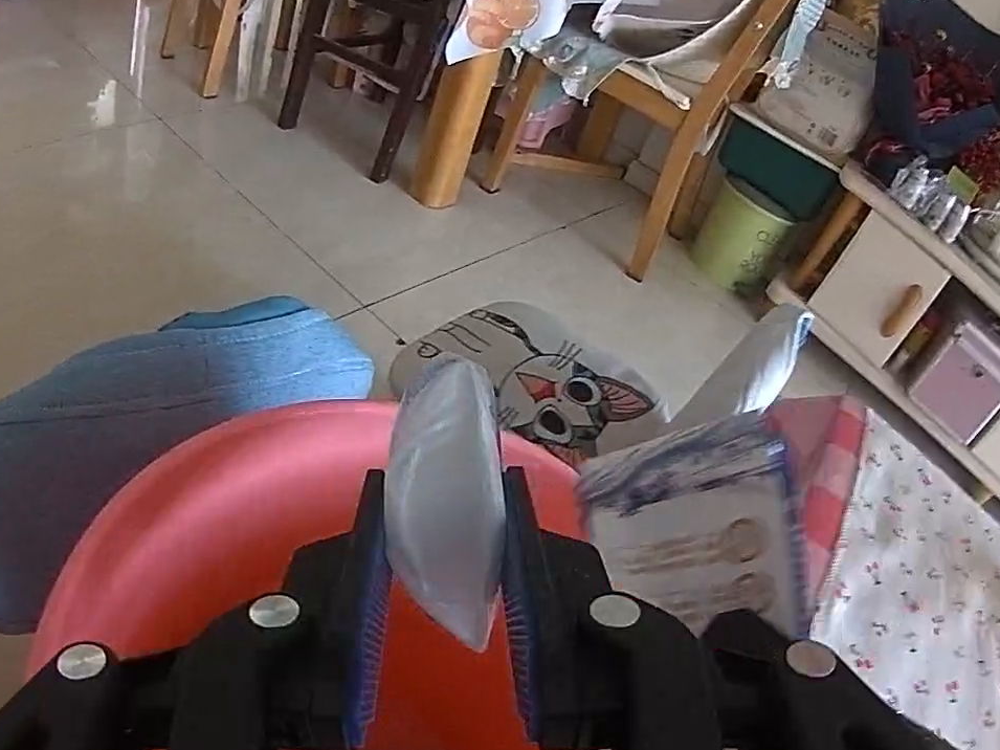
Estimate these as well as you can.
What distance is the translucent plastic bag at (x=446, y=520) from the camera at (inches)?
Approx. 3.9in
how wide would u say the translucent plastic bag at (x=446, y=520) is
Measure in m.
Approx. 0.019m
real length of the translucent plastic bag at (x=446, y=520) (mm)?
Approx. 48mm
